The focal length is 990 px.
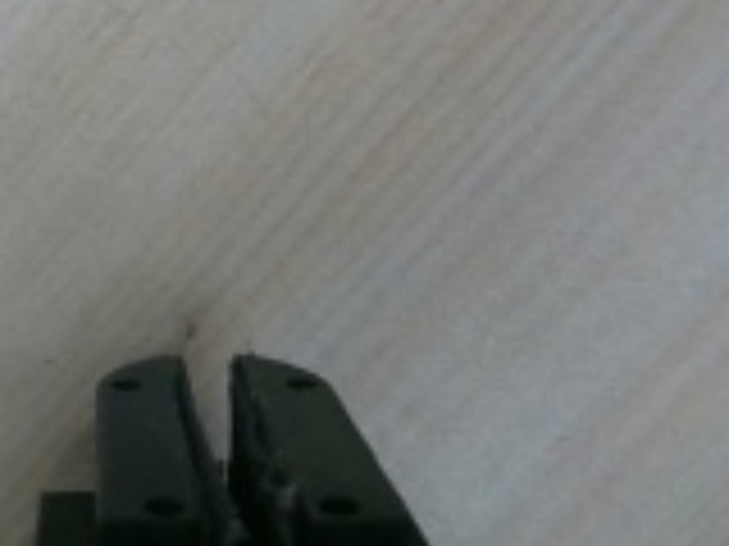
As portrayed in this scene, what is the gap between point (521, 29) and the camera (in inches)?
4.83

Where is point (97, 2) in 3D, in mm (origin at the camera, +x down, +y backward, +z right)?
(-30, -107, -29)

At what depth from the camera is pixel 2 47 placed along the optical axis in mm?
104

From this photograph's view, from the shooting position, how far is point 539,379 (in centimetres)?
12.8

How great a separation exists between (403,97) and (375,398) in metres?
0.035

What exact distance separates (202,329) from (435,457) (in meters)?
0.033

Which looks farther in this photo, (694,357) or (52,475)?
(694,357)

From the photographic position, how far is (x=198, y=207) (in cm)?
11.3

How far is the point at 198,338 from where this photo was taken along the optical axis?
0.114m

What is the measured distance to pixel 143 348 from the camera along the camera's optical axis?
0.112 metres

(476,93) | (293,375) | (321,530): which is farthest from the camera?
(476,93)

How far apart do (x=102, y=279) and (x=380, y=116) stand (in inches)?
1.45

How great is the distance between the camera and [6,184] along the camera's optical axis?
10.5 cm

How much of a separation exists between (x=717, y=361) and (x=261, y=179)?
0.205ft

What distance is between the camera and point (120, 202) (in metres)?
0.110

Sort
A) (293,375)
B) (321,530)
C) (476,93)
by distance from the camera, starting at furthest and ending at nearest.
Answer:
(476,93) → (293,375) → (321,530)

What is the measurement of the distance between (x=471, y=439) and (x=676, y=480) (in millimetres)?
28

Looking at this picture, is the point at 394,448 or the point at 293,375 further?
the point at 394,448

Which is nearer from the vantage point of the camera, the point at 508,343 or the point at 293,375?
the point at 293,375

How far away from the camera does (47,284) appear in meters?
0.108

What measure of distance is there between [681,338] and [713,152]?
0.023 metres

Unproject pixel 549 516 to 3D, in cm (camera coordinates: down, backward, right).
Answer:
(3.1, -13.1, 2.2)

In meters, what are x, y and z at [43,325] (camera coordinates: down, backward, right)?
(0.006, -0.108, -0.036)
